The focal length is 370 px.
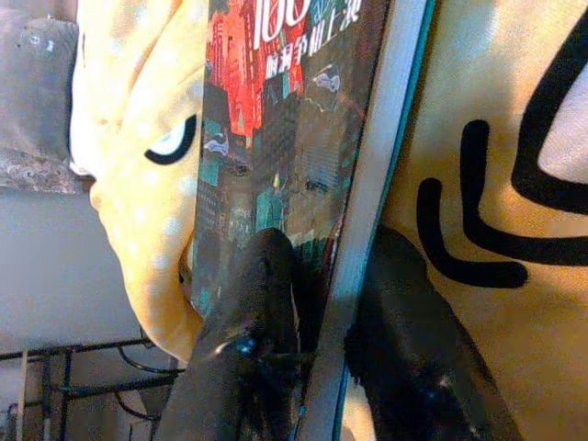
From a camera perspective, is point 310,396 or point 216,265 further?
point 216,265

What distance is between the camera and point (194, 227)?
0.207m

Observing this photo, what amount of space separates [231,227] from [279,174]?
51 millimetres

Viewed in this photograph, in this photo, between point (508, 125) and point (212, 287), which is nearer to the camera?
point (508, 125)

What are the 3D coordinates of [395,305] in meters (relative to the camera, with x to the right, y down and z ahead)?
(0.018, 0.016, 0.067)

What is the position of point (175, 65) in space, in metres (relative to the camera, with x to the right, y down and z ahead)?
(-0.064, -0.080, 0.196)

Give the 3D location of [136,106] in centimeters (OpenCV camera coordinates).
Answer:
(-9.1, -6.3, 21.2)

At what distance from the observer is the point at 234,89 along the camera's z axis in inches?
6.29

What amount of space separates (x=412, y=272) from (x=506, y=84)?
4.3 centimetres

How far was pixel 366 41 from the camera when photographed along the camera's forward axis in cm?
7.4

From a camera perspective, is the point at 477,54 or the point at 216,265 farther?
the point at 216,265

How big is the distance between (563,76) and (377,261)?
0.049m

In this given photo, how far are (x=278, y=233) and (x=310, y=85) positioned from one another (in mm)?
44

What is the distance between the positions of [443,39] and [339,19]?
23 millimetres

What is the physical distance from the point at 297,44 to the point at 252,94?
0.039 metres

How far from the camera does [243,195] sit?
154mm

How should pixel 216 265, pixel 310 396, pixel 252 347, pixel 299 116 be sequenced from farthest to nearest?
pixel 216 265 > pixel 299 116 > pixel 310 396 > pixel 252 347

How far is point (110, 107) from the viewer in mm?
238

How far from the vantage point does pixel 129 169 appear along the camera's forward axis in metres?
0.218

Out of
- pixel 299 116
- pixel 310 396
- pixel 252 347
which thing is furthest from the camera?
pixel 299 116

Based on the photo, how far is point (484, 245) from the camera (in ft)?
0.278

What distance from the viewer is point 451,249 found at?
89mm

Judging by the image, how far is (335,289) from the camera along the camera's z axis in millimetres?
76
